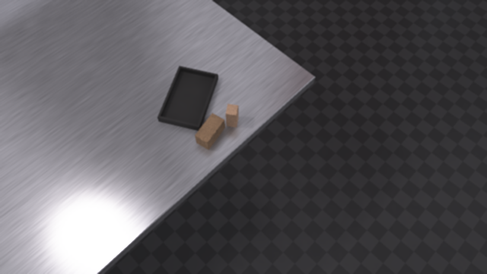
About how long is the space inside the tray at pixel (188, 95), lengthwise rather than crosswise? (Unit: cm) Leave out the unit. 14.4
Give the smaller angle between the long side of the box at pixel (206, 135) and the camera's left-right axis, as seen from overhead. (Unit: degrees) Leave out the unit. 58
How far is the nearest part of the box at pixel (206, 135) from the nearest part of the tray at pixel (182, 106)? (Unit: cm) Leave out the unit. 1.1
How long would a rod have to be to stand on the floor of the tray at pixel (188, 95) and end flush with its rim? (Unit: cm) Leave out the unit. 1.4
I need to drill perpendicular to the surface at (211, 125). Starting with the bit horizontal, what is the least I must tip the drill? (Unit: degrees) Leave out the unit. 90
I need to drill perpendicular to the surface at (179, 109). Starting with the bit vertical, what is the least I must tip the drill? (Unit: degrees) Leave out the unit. 0
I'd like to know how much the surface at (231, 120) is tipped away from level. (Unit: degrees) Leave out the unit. 90
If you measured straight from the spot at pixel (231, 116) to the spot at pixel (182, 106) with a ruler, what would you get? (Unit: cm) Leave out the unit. 13.7
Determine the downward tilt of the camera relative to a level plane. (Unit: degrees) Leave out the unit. 62
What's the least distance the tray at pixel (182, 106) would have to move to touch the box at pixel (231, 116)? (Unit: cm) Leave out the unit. 5.3
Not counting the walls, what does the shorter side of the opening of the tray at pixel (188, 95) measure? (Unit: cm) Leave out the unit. 9.0
